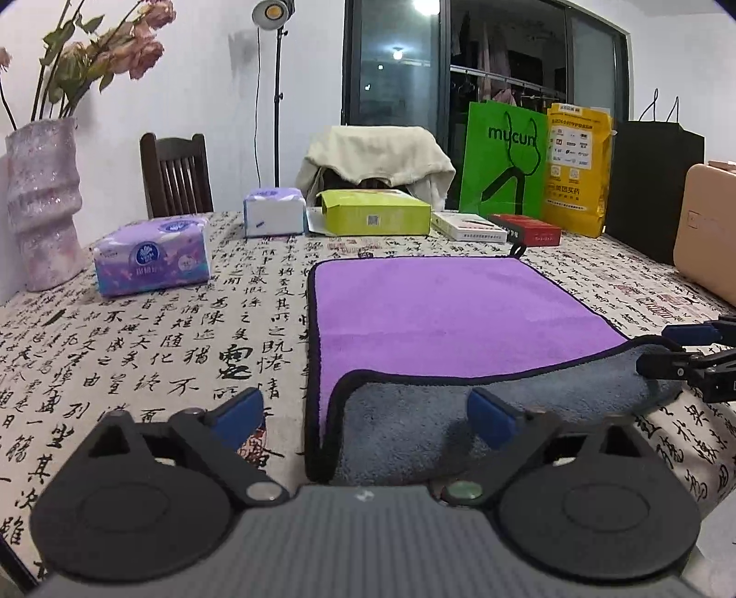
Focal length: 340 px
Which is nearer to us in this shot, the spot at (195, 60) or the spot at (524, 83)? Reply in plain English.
Should be the spot at (195, 60).
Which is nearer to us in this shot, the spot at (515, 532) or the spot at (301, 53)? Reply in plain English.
Should be the spot at (515, 532).
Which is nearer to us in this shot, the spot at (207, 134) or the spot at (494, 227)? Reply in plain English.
Should be the spot at (494, 227).
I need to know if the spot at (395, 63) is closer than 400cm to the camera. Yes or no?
yes
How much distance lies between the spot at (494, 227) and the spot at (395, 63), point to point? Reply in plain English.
They're about 187.3cm apart.
